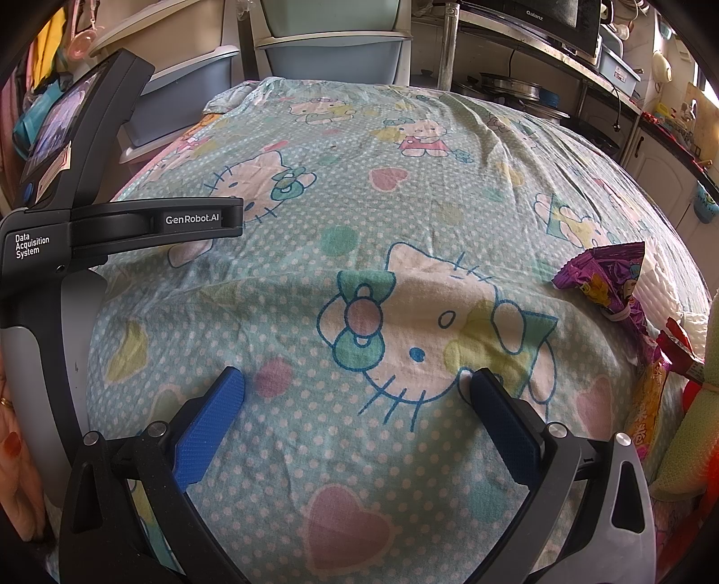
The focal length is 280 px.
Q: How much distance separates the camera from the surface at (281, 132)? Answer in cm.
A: 26.2 cm
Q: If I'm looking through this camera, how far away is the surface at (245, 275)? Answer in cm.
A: 14.3 cm
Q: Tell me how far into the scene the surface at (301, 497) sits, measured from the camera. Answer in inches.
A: 3.3 in
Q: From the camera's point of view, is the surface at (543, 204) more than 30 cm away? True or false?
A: false
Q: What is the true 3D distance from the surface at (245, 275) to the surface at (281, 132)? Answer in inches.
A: 8.3 in
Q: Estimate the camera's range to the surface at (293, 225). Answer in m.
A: 0.167 m
